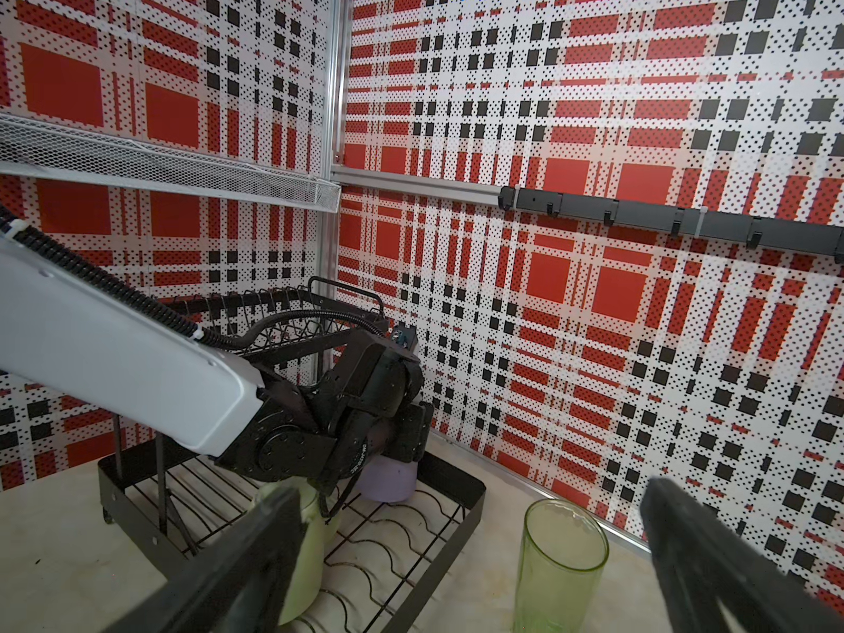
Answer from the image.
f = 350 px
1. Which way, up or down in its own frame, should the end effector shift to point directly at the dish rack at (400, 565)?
down
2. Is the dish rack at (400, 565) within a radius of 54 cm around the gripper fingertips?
yes
